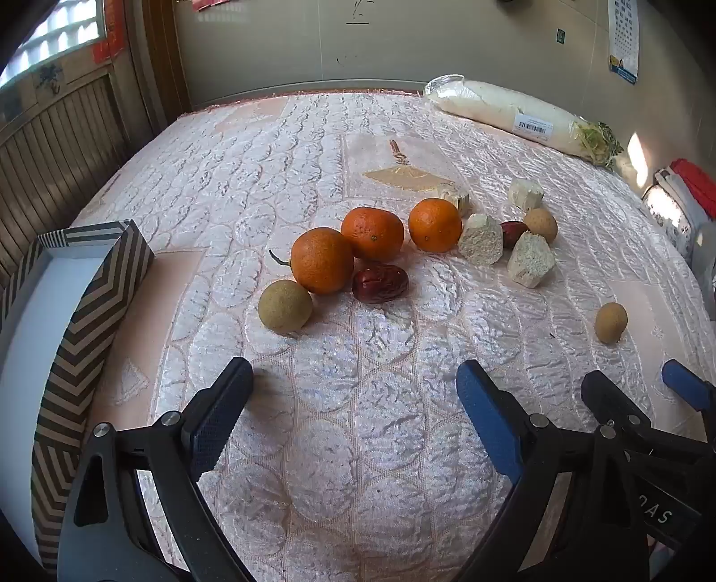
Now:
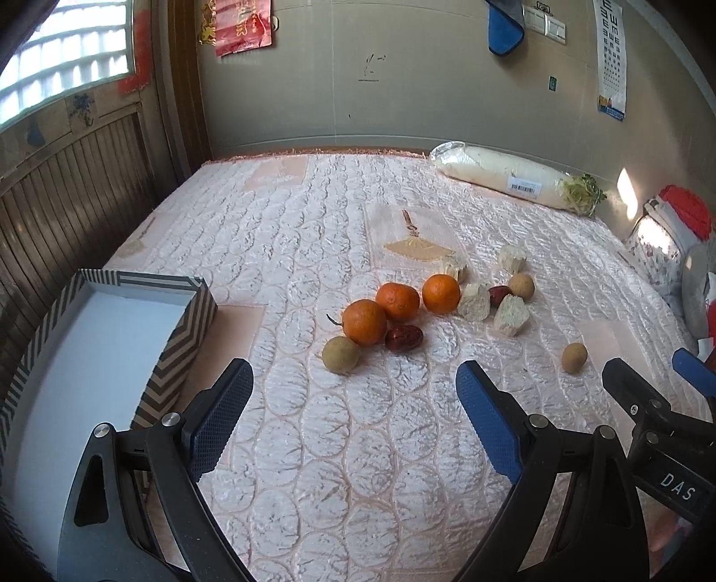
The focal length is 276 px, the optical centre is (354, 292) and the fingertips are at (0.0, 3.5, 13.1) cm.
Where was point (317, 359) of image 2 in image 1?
[256, 313]
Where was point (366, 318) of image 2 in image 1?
[320, 251]
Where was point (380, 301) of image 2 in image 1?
[344, 230]
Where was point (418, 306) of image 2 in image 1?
[402, 241]
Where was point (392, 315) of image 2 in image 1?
[362, 250]
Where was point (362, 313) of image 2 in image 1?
[314, 244]
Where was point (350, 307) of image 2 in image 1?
[300, 239]
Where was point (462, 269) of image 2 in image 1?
[464, 198]
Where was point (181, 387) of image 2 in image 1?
[105, 355]
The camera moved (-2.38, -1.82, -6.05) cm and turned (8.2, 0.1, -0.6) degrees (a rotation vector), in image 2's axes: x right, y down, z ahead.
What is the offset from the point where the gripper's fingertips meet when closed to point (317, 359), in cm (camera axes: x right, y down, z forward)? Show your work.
Same point in image 1: (256, 313)
Lens distortion: small
With the camera's turn undone = (256, 313) rotated by (-8.2, -0.1, 0.6) degrees = (253, 352)
Parallax in x = 253 - 317 = -64 px
Pixels from centre = 253 - 354 = -101 px
Depth = (focal length · move right - pixels from centre · move ahead) / parallax = (276 · (-2.38) - (-101) · (-6.05)) / (-64) = (-656.88 - 611.05) / (-64) = -1267.93 / (-64) = 19.8 cm
Right of the camera = (x - centre x) · depth / focal length = (317 - 354) · 19.8 / 276 = -2.7 cm
Down from the camera = (y - centre y) · depth / focal length = (359 - 292) · 19.8 / 276 = 4.8 cm
Offset = (right, down, depth) - fingertips = (-2.7, 4.8, 19.8) - (0.0, 3.5, 13.1) = (-2.7, 1.3, 6.7) cm
Would closing now pinch that exact spot? no
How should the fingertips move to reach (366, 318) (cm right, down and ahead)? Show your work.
Same point in image 1: (320, 251)
Lens distortion: small
With the camera's turn undone = (320, 251) rotated by (-8.2, -0.1, 0.6) degrees = (320, 290)
Parallax in x = 320 - 366 = -46 px
Pixels from centre = 320 - 354 = -34 px
Depth = (focal length · move right - pixels from centre · move ahead) / parallax = (276 · (-2.38) - (-34) · (-6.05)) / (-46) = (-656.88 - 205.7) / (-46) = -862.58 / (-46) = 18.8 cm
Right of the camera = (x - centre x) · depth / focal length = (366 - 354) · 18.8 / 276 = 0.8 cm
Down from the camera = (y - centre y) · depth / focal length = (318 - 292) · 18.8 / 276 = 1.8 cm
Offset = (right, down, depth) - fingertips = (0.8, 1.8, 18.8) - (0.0, 3.5, 13.1) = (0.8, -1.7, 5.7) cm
Would closing now pinch that exact spot? no
